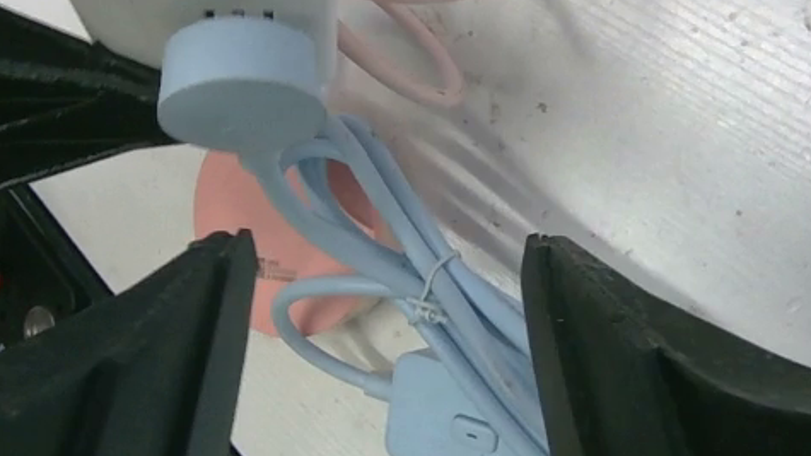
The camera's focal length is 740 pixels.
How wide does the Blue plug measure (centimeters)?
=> roughly 3.3 centimetres
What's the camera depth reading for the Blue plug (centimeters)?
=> roughly 15.2 centimetres
